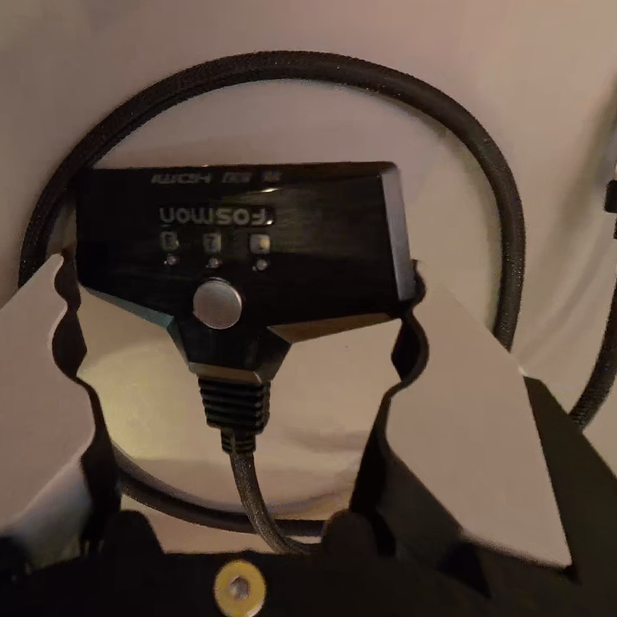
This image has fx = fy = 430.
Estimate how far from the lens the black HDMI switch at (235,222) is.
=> Approximately 11.2 centimetres.
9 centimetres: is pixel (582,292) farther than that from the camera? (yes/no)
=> Yes.
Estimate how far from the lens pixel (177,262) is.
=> Approximately 11.6 centimetres.
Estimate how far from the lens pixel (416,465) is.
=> Approximately 7.3 centimetres.
